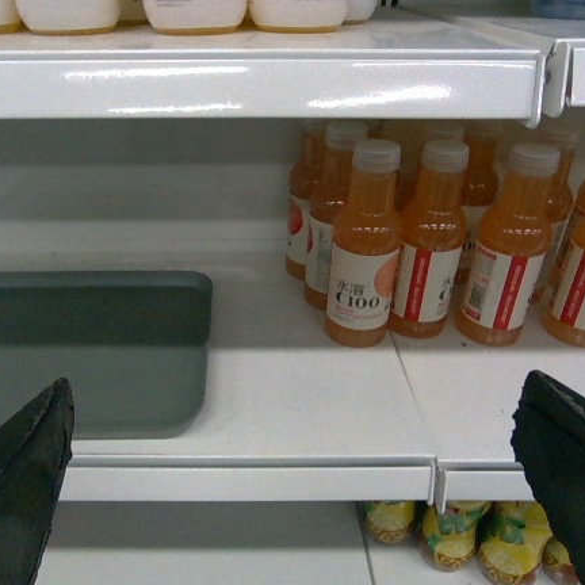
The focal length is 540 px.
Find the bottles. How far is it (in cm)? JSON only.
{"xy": [438, 253], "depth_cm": 50.4}
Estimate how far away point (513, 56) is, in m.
0.271
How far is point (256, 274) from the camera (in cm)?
65.5
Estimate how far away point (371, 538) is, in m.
0.655
